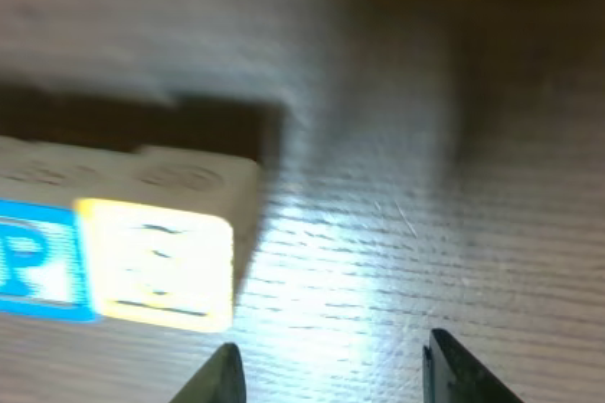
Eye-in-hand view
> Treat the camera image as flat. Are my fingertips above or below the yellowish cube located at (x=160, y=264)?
In the camera image, the fingertips are below the yellowish cube located at (x=160, y=264).
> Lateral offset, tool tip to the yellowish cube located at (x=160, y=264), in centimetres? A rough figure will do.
Best guess: 3 centimetres to the left.
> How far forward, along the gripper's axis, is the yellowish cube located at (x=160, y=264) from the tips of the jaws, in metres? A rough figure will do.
0.01 metres along the approach axis.
